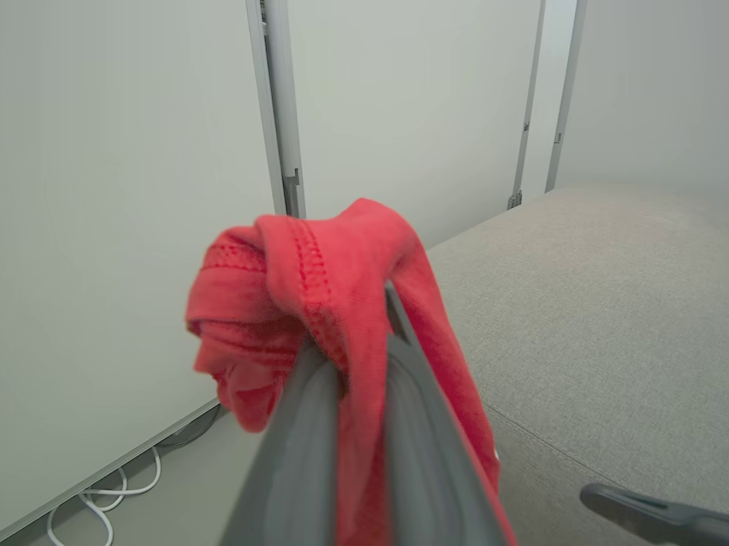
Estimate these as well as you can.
Which is nearest the camera out of the spot at [48, 109] and the spot at [676, 146]? spot at [48, 109]
Looking at this photo, is the spot at [669, 428] or the spot at [538, 327] farther from where the picture was taken? spot at [538, 327]
distance from camera to the spot at [510, 93] (mm)? Digits only. 1206
What's the camera's distance to the spot at [183, 23] (mm)? Digits only. 519
From where this photo was taken, how far away is the spot at [157, 218] (mm)? Digits only. 581
Any idea how far the spot at [157, 218] is from the spot at [669, 428] (mm)? Digits only. 705
I need the actual distance from the spot at [48, 109] to the spot at [183, 23], not the on-screen one. Give it in mm. Digits only. 219
